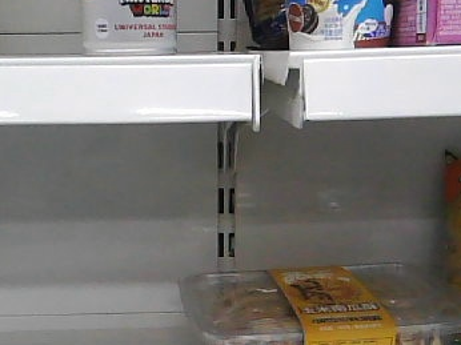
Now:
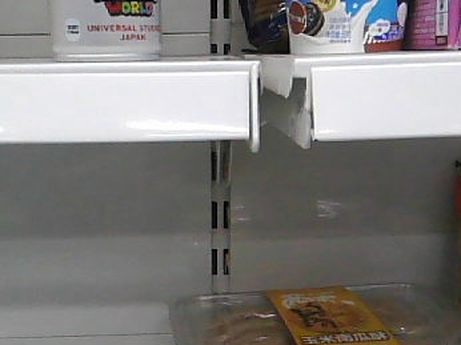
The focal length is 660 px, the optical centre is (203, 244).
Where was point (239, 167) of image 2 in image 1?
[244, 157]
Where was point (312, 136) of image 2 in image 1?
[304, 117]
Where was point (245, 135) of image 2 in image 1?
[248, 118]
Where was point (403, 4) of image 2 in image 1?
[389, 6]
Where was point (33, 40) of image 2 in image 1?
[54, 39]
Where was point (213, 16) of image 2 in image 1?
[221, 16]
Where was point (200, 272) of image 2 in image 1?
[207, 254]
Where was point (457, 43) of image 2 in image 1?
[434, 40]
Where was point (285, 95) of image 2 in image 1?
[282, 83]
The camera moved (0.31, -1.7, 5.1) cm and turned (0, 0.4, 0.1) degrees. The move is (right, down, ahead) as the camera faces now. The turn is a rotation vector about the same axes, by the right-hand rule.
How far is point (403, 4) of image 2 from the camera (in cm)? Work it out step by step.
Match in image 1: (389, 6)
Lens distortion: small
With the camera's turn undone = (389, 6) rotated by (0, -0.4, -0.1) degrees = (384, 6)
Disparity in x = 384 − 403 = -19 px
Pixels from centre = 384 − 203 = 181 px
Depth = (focal length × move right − pixels from centre × move ahead) / disparity = (660 × 0.31 − 181 × 5.1) / (-19) = (204.6 − 923.1) / (-19) = -718.5 / (-19) = 37.8 cm
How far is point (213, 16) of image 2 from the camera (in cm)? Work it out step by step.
Match in image 1: (221, 16)
Lens distortion: small
With the camera's turn undone = (221, 16) rotated by (0, -0.4, -0.1) degrees = (216, 16)
Disparity in x = 216 − 213 = 3 px, too small to triangulate
Depth by eye ≈ 61.6 cm
